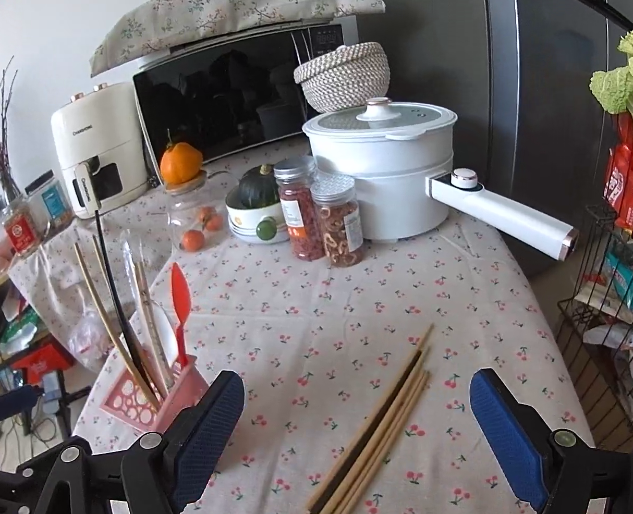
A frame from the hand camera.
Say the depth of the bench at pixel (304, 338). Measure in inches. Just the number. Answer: 14.4
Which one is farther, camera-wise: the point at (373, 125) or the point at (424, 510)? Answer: point at (373, 125)
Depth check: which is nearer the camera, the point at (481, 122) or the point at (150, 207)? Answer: point at (481, 122)
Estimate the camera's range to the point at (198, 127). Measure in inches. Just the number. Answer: 23.6
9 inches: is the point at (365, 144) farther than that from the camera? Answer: yep
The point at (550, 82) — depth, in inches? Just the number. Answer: 16.9
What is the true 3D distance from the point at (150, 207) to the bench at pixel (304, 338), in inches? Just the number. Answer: 21.0
